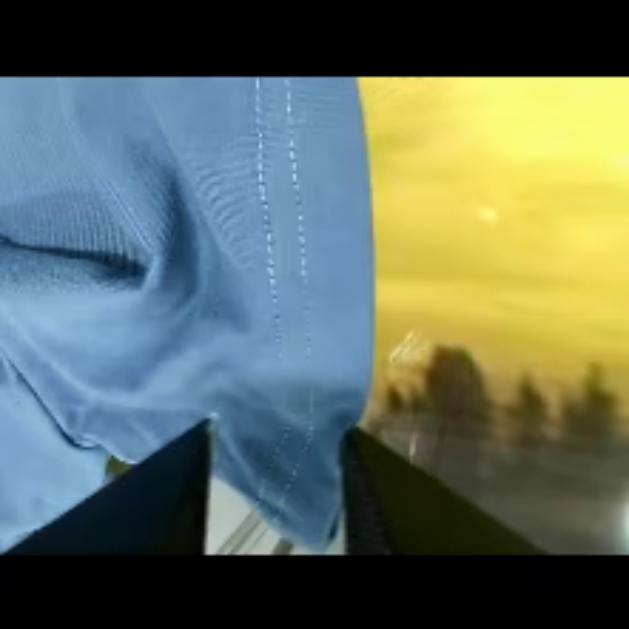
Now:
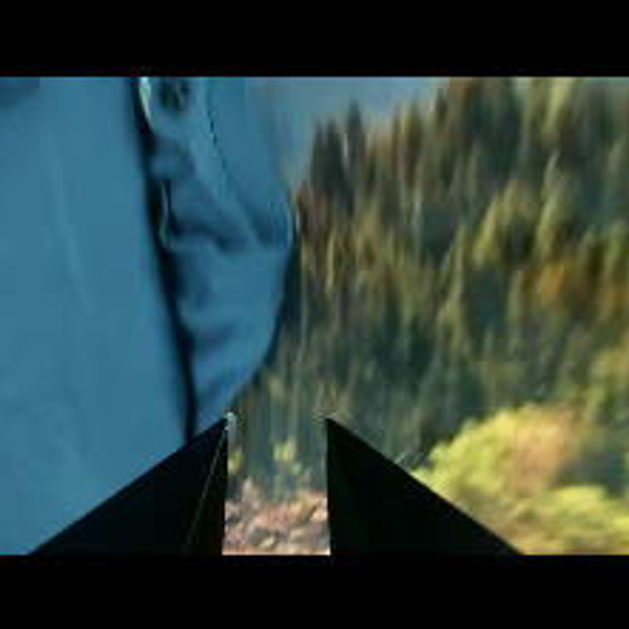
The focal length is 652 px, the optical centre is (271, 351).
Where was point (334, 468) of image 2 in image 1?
on the gripper
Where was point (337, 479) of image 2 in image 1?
on the gripper
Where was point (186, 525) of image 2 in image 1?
on the gripper
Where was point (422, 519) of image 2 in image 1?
on the gripper
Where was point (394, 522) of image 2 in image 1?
on the gripper
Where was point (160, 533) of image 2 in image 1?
on the gripper
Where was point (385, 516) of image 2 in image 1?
on the gripper
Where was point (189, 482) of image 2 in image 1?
on the gripper
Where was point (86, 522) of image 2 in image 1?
on the gripper
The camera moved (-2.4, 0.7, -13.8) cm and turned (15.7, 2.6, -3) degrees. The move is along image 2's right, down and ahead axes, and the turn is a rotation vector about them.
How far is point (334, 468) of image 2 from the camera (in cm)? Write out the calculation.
Same point in image 1: it moves with the camera, so can't triangulate
Depth by eye ≈ 17.7 cm
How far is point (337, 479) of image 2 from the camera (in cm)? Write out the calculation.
Same point in image 1: it moves with the camera, so can't triangulate
Depth by eye ≈ 17.5 cm
